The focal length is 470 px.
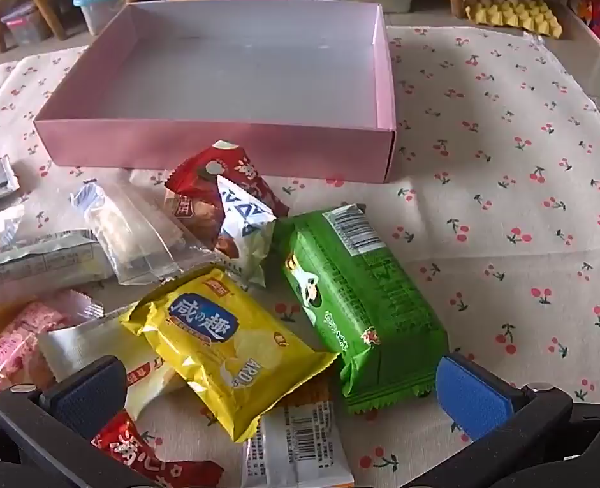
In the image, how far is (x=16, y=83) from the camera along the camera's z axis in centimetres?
41.8

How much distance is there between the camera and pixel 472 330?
0.805ft

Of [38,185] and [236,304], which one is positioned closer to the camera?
[236,304]

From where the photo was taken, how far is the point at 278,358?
20.9 centimetres

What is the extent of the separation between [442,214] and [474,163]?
6.0cm

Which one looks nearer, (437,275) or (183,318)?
(183,318)

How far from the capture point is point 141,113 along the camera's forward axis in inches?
14.49

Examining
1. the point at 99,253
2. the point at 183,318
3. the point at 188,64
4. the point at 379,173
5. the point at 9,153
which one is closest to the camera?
the point at 183,318

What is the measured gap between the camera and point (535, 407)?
0.258ft

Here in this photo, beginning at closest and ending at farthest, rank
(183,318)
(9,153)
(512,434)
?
(512,434)
(183,318)
(9,153)

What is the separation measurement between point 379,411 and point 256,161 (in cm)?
17.7

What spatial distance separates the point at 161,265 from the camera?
9.19 inches

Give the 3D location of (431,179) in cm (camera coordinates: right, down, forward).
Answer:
(9.1, -4.4, 31.8)

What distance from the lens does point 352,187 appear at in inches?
12.37

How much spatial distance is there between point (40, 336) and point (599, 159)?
396 millimetres

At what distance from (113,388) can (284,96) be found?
0.31 meters

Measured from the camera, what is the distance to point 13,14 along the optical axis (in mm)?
1073

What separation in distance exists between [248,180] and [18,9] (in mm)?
1290

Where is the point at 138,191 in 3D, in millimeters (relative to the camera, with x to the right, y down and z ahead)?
(-102, -34, 289)

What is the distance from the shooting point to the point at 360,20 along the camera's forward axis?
41.2cm

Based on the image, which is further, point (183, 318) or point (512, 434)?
point (183, 318)

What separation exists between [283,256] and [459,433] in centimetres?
12.8

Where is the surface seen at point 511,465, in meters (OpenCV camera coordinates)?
(0.034, 0.035, 0.065)
